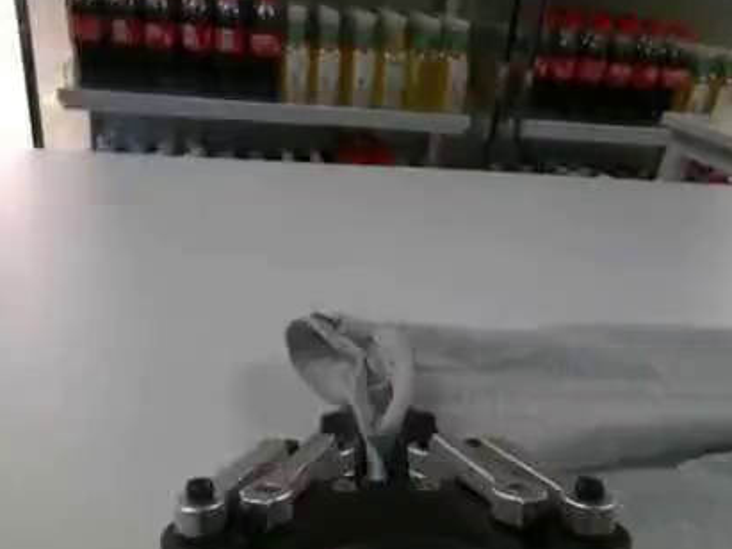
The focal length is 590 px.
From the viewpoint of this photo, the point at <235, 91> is 1260mm away.
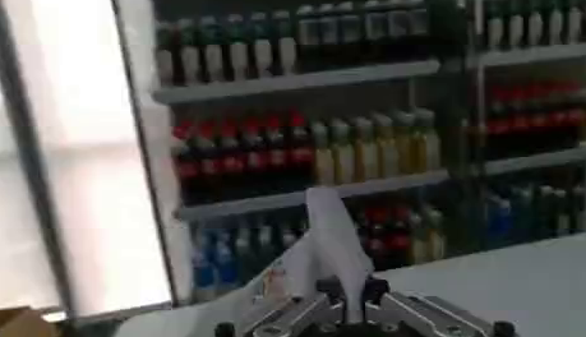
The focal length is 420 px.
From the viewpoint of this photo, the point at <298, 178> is 1359mm away.
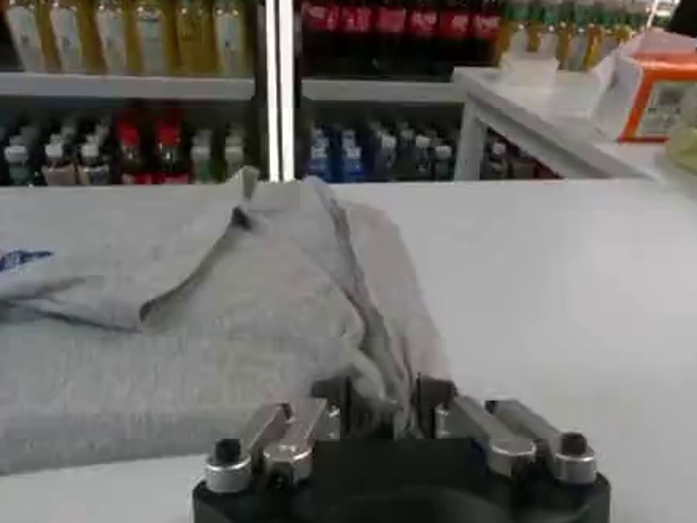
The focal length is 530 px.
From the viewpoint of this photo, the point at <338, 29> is 1065mm away.
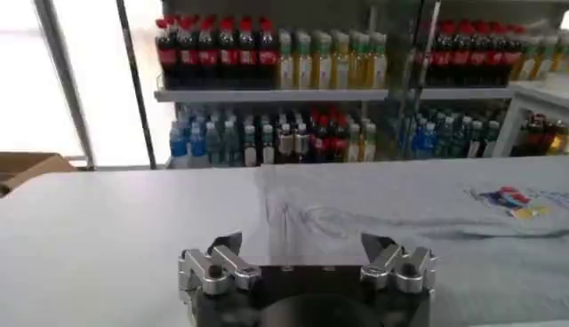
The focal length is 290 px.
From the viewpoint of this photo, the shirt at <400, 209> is 333mm away.
